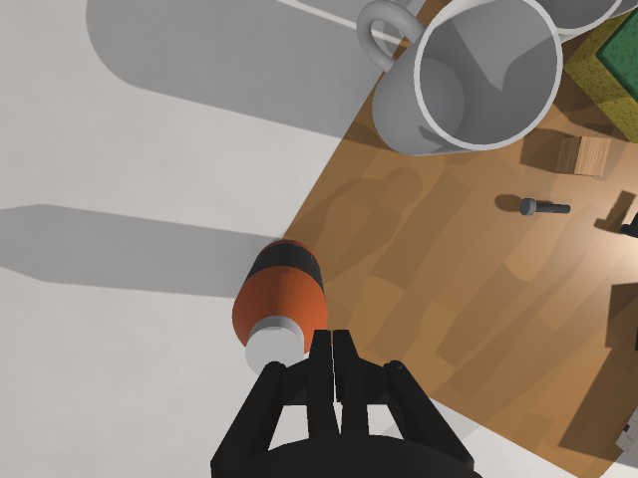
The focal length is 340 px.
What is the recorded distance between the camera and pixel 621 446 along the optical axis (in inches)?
14.11

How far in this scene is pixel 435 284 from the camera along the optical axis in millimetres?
318

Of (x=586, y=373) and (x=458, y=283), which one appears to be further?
(x=586, y=373)

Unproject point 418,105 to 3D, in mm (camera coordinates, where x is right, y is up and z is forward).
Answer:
(53, 71, 181)

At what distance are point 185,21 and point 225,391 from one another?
32.5cm

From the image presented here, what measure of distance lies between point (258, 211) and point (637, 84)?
1.000 feet

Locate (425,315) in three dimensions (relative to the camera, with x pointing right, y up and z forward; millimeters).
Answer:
(101, -73, 324)

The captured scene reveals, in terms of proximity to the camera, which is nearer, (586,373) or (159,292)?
(159,292)

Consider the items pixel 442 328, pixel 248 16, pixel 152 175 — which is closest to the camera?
pixel 248 16

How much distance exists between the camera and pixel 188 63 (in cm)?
26.9

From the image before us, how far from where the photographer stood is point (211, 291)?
12.18 inches

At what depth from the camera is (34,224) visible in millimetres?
290

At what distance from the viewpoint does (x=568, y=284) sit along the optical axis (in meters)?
0.32

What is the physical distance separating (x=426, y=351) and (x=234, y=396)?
192 mm

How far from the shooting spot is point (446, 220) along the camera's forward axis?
0.31 meters

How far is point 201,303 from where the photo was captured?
31.1 cm

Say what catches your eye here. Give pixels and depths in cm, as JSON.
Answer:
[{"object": "block", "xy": [583, 155], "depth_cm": 27.7}, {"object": "bottle", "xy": [280, 305], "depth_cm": 19.1}, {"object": "bolt", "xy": [541, 207], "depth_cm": 29.6}, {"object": "mug", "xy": [464, 75], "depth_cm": 26.7}]

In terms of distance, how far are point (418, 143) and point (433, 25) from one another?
7.1 cm
